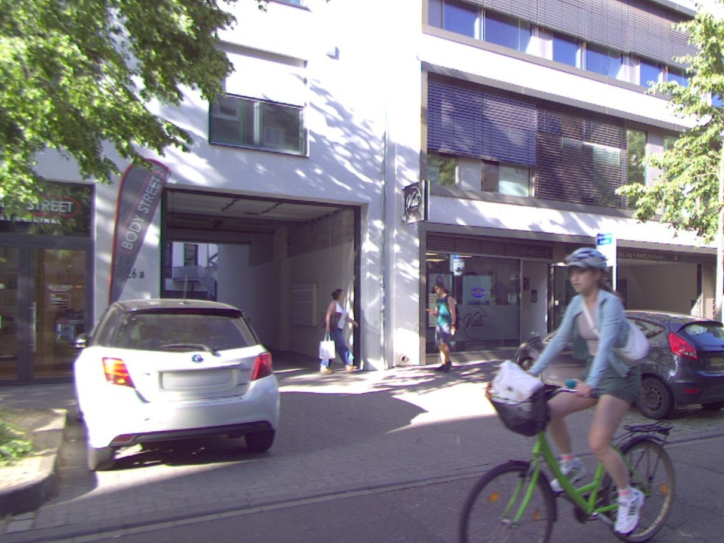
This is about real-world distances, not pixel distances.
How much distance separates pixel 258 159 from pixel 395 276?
371cm

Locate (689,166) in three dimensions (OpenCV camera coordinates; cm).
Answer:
(665, -206, 1130)

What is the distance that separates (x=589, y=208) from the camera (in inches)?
614

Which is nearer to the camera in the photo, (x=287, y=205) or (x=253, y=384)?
(x=253, y=384)

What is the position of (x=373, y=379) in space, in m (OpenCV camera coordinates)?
(0.22, 1.92, 10.92)

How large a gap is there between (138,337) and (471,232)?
10.2m

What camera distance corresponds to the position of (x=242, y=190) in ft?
40.9

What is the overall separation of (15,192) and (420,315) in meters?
8.36

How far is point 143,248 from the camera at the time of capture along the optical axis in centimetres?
1133

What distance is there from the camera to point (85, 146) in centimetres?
677

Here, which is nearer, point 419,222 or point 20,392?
point 20,392

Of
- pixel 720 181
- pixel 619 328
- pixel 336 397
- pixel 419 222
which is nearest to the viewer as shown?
pixel 619 328

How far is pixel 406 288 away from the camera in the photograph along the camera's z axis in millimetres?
13270

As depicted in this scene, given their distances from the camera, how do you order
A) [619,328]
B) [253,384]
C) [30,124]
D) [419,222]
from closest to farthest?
[619,328], [253,384], [30,124], [419,222]

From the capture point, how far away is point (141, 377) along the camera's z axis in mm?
5448

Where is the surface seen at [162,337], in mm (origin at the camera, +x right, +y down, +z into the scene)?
(-1778, 576, 5578)

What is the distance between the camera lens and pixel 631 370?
3463 mm

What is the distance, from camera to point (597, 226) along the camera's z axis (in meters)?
15.7

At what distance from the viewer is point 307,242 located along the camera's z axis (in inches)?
665

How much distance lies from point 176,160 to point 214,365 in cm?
692

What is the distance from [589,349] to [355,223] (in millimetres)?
9994

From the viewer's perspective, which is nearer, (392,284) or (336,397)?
(336,397)

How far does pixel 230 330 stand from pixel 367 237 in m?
7.40
